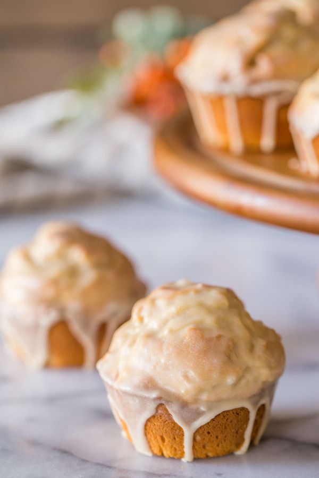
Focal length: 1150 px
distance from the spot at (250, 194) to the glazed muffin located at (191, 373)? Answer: ~3.8 inches
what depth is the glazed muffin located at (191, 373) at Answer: ~18.7 inches
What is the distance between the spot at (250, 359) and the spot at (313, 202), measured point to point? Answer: ~3.0 inches
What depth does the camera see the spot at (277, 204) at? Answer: ~20.4 inches
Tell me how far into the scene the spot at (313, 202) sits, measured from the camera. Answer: ~19.9 inches
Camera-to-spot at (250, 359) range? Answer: ~18.9 inches
